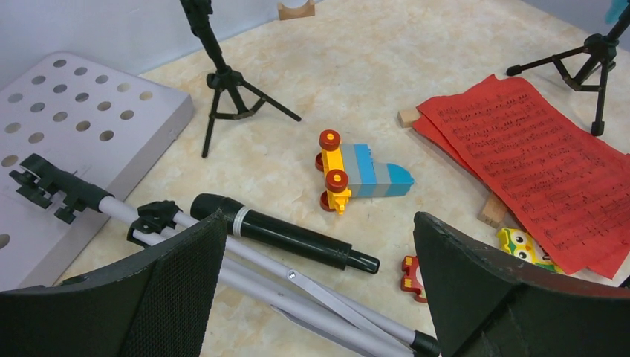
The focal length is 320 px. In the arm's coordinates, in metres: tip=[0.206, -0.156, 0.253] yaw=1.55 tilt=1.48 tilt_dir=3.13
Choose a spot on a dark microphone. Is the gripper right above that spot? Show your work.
Dark microphone: pixel (252, 224)
Where the gripper would land: (330, 311)
Error right in the picture ≈ -0.090 m
Error up in the picture ≈ 0.102 m
Picture right, in the arm's axes = (cos(yaw), sin(yaw)) = (cos(1.55), sin(1.55)) = (0.021, 1.000)
Picture up, in the arm's axes = (-sin(yaw), cos(yaw)) = (-1.000, 0.021)
Move = error right · picture right + error up · picture up = -0.090 · (0.021, 1.000) + 0.102 · (-1.000, 0.021) = (-0.104, -0.088) m
Target = tip + move = (0.206, -0.156) + (-0.104, -0.088) = (0.102, -0.244) m
Distance to move = √((-0.104)² + (-0.088)²) = 0.136 m
Lined up (within 0.02 m)? 0.136 ≥ 0.02, so no
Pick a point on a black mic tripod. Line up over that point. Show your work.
Black mic tripod: pixel (226, 79)
Where the gripper would land: (330, 311)
Error right in the picture ≈ -0.137 m
Error up in the picture ≈ 0.292 m
Picture right, in the arm's axes = (cos(yaw), sin(yaw)) = (cos(1.55), sin(1.55)) = (0.021, 1.000)
Picture up, in the arm's axes = (-sin(yaw), cos(yaw)) = (-1.000, 0.021)
Move = error right · picture right + error up · picture up = -0.137 · (0.021, 1.000) + 0.292 · (-1.000, 0.021) = (-0.295, -0.131) m
Target = tip + move = (0.206, -0.156) + (-0.295, -0.131) = (-0.089, -0.287) m
Distance to move = √((-0.295)² + (-0.131)²) = 0.323 m
Lined up before the move (within 0.02 m)? 0.323 ≥ 0.02, so no
